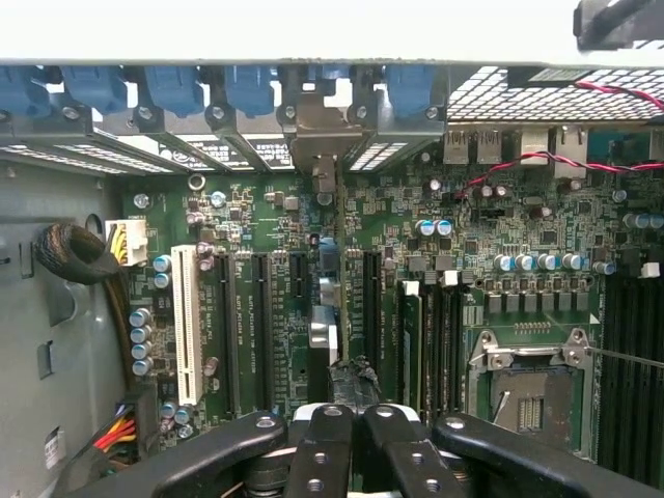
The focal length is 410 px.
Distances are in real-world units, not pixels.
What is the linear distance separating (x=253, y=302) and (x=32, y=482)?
0.119m

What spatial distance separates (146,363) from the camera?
0.733 ft

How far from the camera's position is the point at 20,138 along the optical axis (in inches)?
4.53

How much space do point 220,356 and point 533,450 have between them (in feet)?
0.590

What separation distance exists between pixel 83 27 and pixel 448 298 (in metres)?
0.203

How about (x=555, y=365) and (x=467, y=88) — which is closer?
(x=467, y=88)

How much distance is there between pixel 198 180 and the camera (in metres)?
0.222

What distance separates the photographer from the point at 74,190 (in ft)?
0.621

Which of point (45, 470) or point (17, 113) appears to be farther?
point (45, 470)

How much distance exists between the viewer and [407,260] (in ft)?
0.756

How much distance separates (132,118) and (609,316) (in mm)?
264

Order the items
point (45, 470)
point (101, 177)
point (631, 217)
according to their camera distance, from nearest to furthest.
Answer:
point (45, 470), point (101, 177), point (631, 217)

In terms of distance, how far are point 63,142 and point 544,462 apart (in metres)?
0.150

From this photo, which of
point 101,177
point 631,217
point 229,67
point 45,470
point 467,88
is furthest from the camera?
point 631,217

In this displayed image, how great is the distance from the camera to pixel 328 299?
171 mm

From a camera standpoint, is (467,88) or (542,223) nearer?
(467,88)

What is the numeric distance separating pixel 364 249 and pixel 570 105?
0.386 ft

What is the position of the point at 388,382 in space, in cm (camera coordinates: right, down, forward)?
(3.3, 7.4, 23.5)

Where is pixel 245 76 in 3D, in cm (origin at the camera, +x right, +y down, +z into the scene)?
(-2.1, -4.4, 10.1)

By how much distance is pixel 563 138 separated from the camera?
0.200 metres

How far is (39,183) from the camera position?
16.5 centimetres

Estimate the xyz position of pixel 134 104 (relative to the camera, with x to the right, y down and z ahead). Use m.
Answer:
(-0.054, -0.041, 0.112)

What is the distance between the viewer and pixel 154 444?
222 mm
